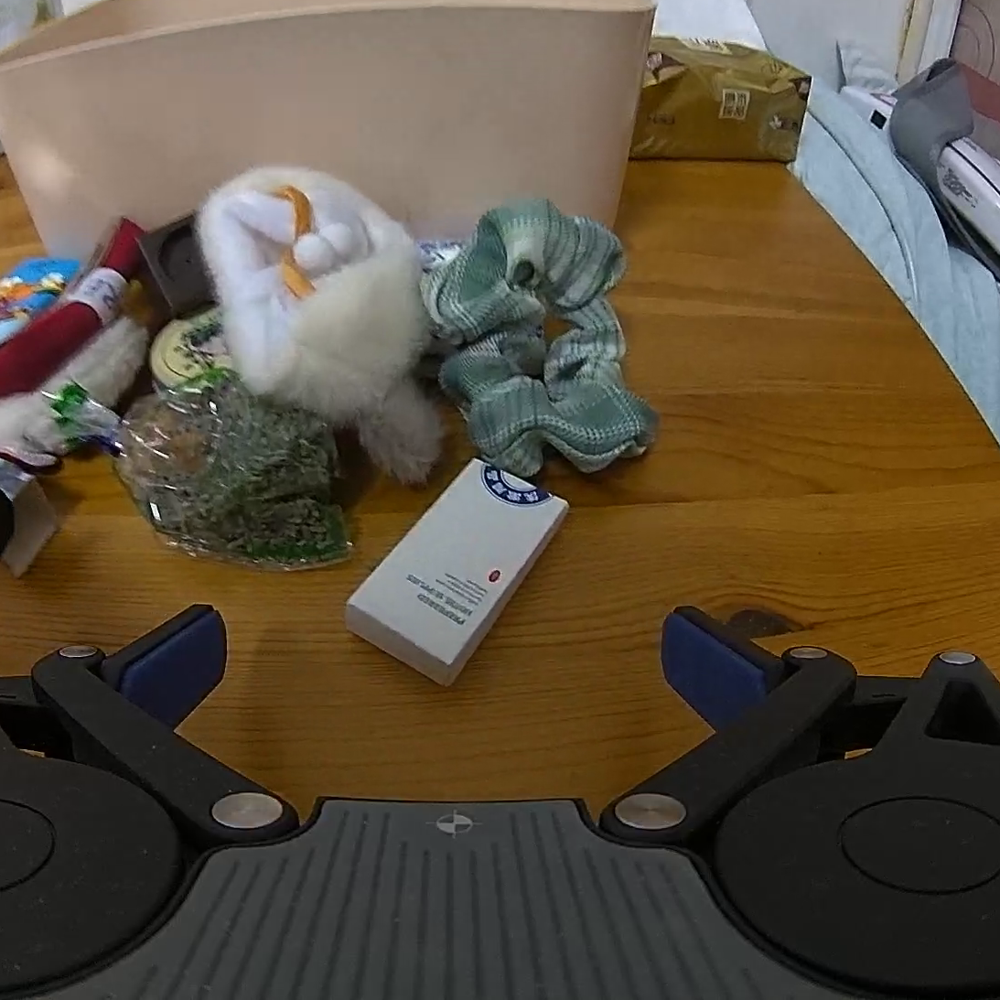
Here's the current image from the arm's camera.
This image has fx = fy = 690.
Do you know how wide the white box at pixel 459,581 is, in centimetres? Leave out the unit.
3.2
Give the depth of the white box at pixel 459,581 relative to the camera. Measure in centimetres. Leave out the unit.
16.9
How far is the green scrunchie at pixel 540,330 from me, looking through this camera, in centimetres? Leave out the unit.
21.0
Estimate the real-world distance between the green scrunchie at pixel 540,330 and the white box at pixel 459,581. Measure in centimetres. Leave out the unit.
8.5
